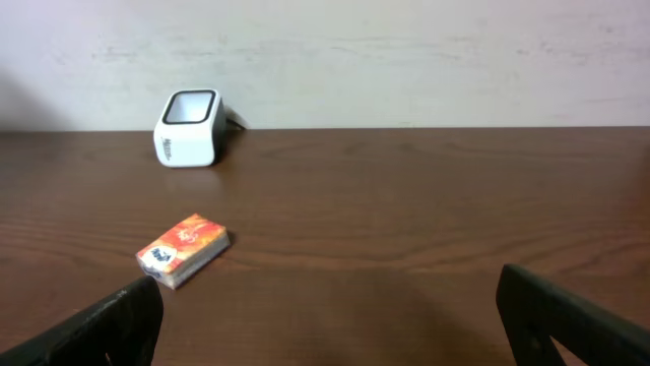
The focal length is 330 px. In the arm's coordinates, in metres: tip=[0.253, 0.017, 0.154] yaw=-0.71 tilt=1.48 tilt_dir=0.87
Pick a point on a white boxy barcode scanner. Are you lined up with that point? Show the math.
White boxy barcode scanner: pixel (190, 126)
Going straight down, the gripper lands: below the picture
Offset right in the picture ~ -0.198 m
Offset up in the picture ~ 0.387 m
Picture right, in the arm's axes = (cos(yaw), sin(yaw)) = (cos(-0.71), sin(-0.71)) = (0.758, -0.652)
Picture up, in the arm's axes = (-sin(yaw), cos(yaw)) = (0.652, 0.758)
Move = offset right * picture right + offset up * picture up = -0.198 * (0.758, -0.652) + 0.387 * (0.652, 0.758) = (0.102, 0.422) m
New position = tip + move = (0.253, 0.017) + (0.102, 0.422) = (0.355, 0.439) m
Distance to move = sqrt(0.102**2 + 0.422**2) = 0.434 m
Lined up (within 0.02 m)? 0.434 >= 0.02, so no
